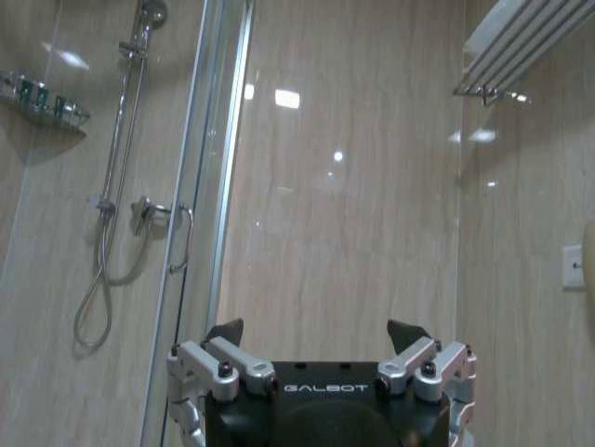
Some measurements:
What's the extra depth of the surface at [371, 76] beyond the surface at [128, 356]?
0.26 meters
In this picture, how far from the camera is the surface at [413, 197]?
1.45 meters
i need the depth for the surface at [50, 311]
1.24 meters
What's the z-distance of the surface at [292, 342] from the camera?
1.32 meters
